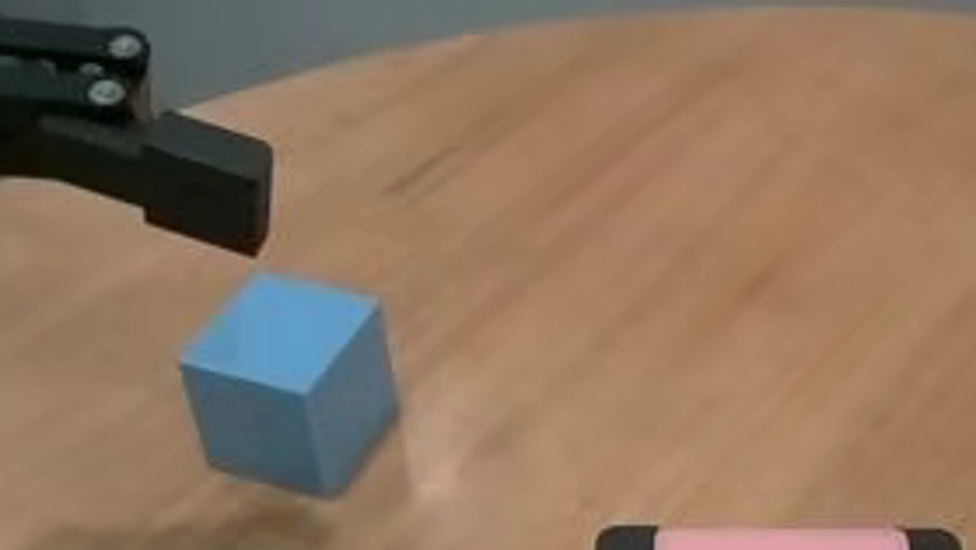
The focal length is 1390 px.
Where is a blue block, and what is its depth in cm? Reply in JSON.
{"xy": [285, 376], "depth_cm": 26.8}
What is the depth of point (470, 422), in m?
0.301
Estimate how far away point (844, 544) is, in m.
0.152
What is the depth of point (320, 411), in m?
0.272
